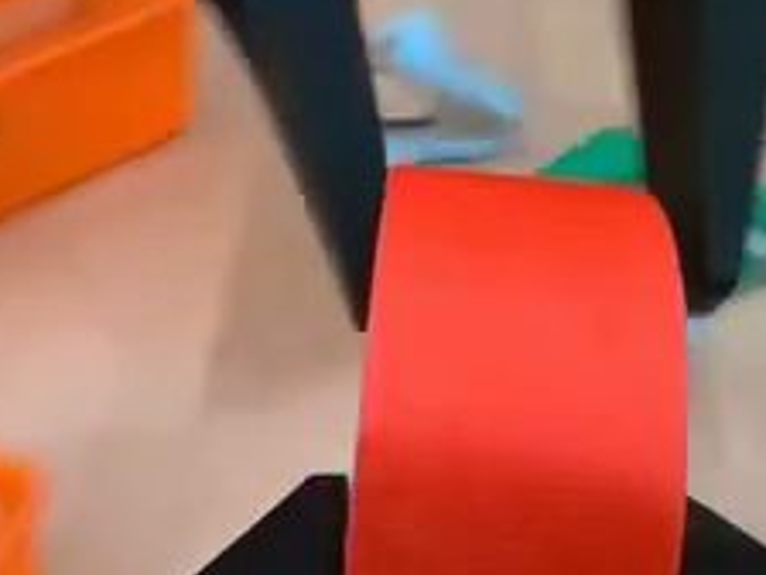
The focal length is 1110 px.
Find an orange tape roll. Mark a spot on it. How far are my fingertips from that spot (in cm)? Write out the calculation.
Where the fingertips would meet: at (471, 522), depth ≈ 11.0 cm
Orange tape roll: at (521, 415), depth ≈ 8.3 cm
Ahead = object depth - fingertip depth = 8.3 - 11.0 = -2.7 cm
Right of the fingertips ≈ 0.1 cm
Down from the fingertips ≈ -1.3 cm
Straight-line distance = √(ahead² + right² + down²) = √((-2.7)² + 0.1² + (-1.3)²) = 3.0 cm
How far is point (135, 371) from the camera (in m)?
0.321
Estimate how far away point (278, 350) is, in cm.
32.1
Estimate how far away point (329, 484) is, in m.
0.102
